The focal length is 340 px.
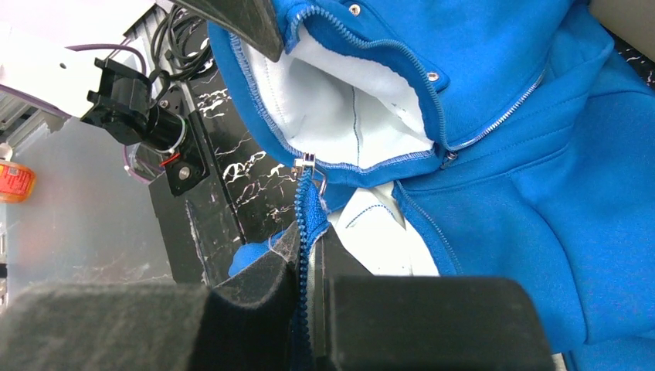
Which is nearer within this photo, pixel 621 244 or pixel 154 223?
pixel 621 244

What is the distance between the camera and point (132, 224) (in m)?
0.529

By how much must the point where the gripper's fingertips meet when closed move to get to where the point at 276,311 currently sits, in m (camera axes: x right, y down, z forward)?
(-0.001, 0.004, -0.090)

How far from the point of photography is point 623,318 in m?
0.215

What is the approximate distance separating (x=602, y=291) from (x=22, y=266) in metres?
0.860

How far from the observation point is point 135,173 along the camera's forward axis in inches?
21.93

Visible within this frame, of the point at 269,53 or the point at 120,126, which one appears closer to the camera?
the point at 269,53

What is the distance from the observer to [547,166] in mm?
289

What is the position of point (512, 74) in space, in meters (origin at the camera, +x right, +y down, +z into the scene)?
(0.165, -0.102, 0.297)

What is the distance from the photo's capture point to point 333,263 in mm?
93

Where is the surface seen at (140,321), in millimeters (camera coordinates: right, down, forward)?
(-18, 12, 31)

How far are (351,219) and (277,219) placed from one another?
12.8 cm

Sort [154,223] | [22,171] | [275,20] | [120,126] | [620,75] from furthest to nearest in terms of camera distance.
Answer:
[22,171], [154,223], [120,126], [620,75], [275,20]

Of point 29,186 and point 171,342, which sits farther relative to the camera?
point 29,186

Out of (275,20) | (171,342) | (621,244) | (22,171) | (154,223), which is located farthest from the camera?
(22,171)

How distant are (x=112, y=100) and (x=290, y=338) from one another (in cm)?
43.3

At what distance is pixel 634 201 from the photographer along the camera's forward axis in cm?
24.3

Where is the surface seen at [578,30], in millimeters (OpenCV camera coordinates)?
(236, -149, 312)

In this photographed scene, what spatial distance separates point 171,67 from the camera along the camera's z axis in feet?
1.979

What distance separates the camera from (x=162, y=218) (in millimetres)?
504

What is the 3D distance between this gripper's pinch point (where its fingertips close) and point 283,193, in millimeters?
284

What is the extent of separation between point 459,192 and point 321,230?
219mm

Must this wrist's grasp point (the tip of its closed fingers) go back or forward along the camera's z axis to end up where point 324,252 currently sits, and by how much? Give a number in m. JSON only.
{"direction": "back", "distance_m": 0.047}

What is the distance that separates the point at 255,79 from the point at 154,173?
425 millimetres

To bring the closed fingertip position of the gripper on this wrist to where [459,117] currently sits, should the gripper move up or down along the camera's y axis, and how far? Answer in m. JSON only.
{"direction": "up", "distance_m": 0.083}

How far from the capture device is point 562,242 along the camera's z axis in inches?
9.54

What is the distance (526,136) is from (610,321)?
0.151 m
